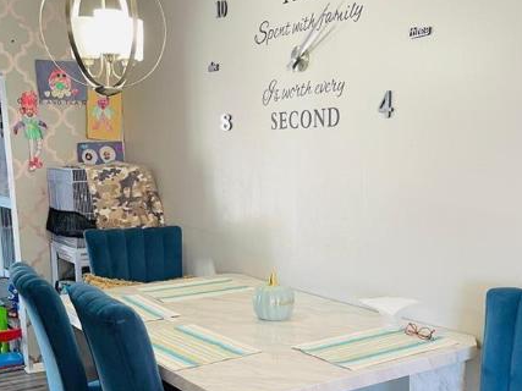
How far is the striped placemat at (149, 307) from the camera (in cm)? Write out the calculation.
Endpoints: (117, 294), (170, 320)
Real size: about 23.3 cm
Size in the image = sqrt((170 - 117)^2 + (320 - 294)^2) = 59 px
Focal length: about 730 px
Distance from the camera = focal length * real size / size in the image = 730 * 23.3 / 59 = 288.3 cm
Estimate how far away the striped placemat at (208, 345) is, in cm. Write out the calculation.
Endpoints: (158, 363), (256, 350)
Real size: about 31.4 cm
Size in the image = sqrt((256 - 158)^2 + (363 - 350)^2) = 99 px
Distance from the camera = focal length * real size / size in the image = 730 * 31.4 / 99 = 231.5 cm
